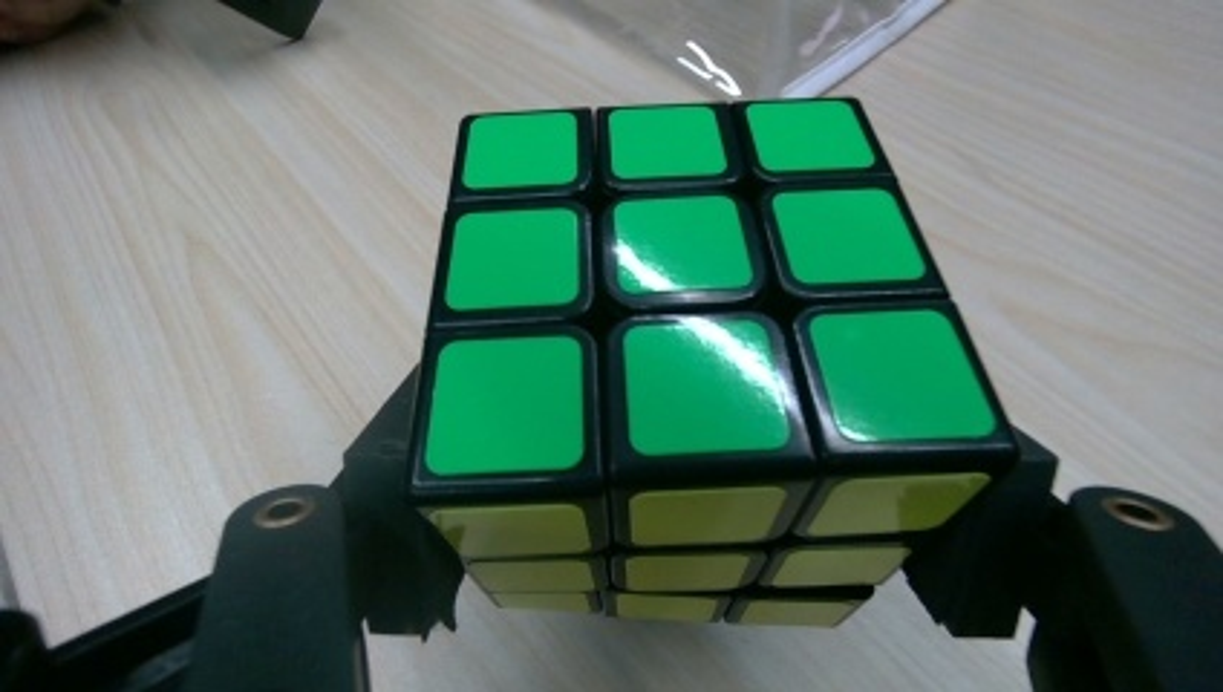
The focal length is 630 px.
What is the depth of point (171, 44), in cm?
27.8
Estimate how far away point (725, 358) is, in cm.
6.3
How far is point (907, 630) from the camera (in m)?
0.13
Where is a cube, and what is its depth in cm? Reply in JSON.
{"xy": [708, 425], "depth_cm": 5.9}
